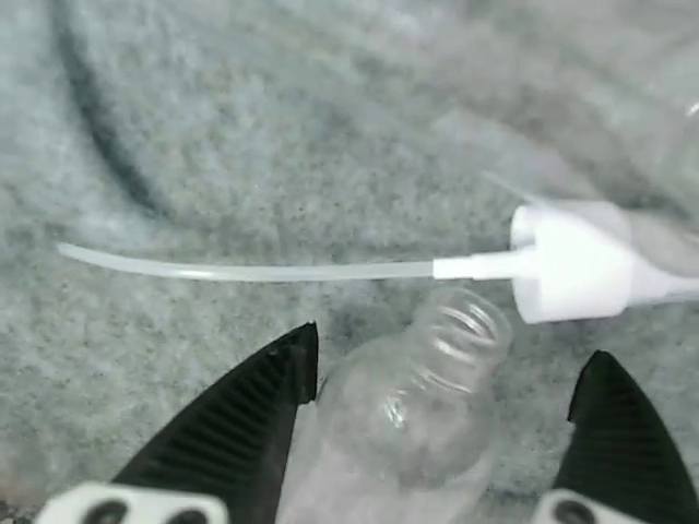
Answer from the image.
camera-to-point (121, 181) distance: 11.2 cm
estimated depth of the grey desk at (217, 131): 10.6 cm
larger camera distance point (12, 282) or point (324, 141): point (12, 282)
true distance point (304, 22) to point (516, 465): 12.7 cm
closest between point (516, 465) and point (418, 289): point (418, 289)
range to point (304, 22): 9.6 cm
